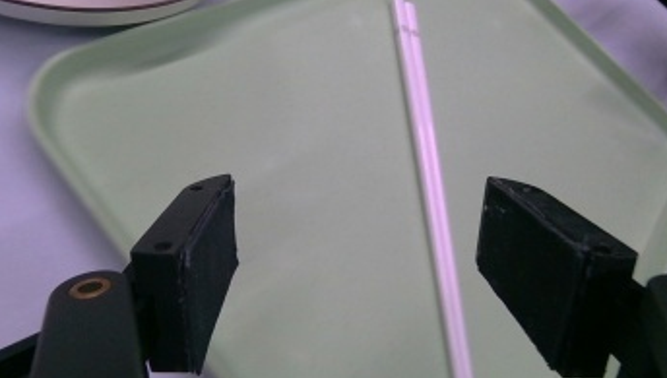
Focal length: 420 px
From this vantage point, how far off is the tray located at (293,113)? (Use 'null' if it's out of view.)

It's about 21.2 cm away.

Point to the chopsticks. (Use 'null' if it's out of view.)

(429,183)

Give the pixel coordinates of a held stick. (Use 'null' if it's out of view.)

null

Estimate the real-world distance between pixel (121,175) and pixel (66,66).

Somewhere around 5.1 cm.

